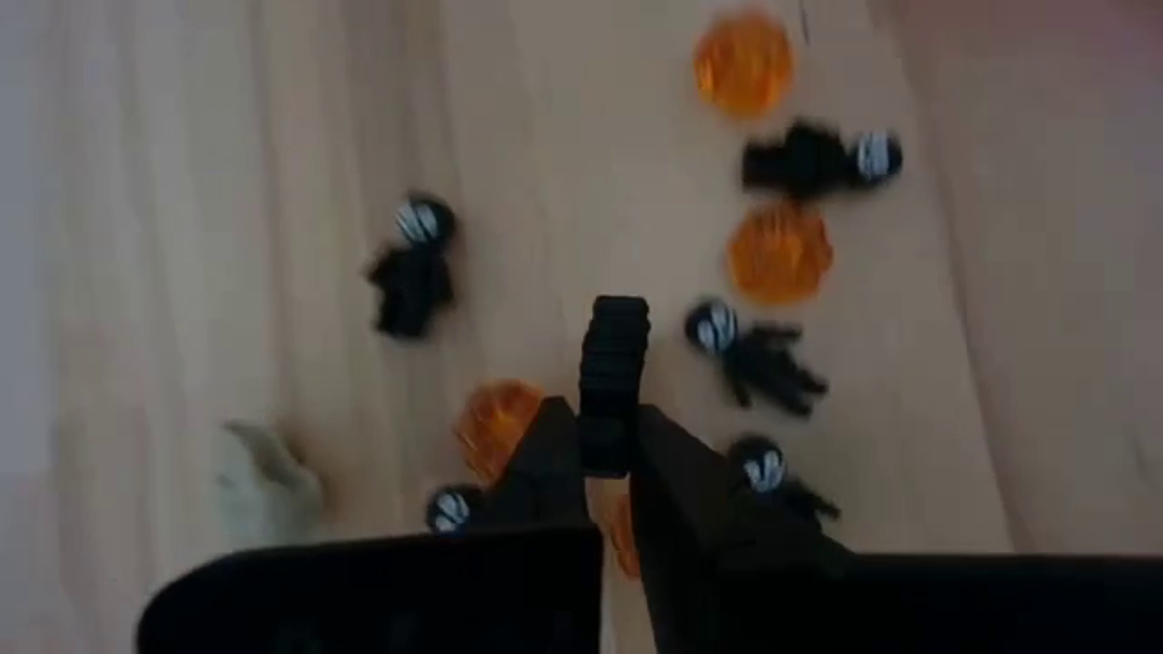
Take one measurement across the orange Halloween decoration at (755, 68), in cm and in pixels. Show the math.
True span ≈ 2.4 cm
Edge pixels: (706, 36), (786, 89)
Apparent span = sqrt((786 - 706)^2 + (89 - 36)^2) = 96 px
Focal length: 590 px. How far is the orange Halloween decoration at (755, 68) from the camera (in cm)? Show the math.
Distance = focal length * true span / apparent span = 590 * 2.4 / 96 = 14.8 cm
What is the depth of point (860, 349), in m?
0.139
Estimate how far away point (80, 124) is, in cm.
16.1
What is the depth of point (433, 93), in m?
0.154
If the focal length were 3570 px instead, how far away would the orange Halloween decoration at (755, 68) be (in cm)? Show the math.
Distance = focal length * true span / apparent span = 3570 * 2.4 / 96 = 89.2 cm
